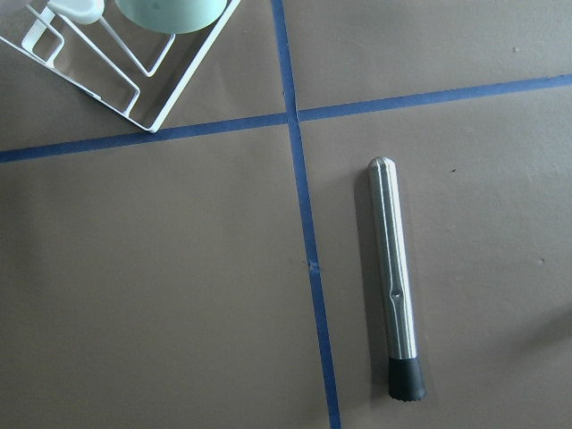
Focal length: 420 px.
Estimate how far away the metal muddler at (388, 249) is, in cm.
35.8
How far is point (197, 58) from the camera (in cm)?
36.0
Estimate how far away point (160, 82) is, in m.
0.361
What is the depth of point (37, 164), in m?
0.361
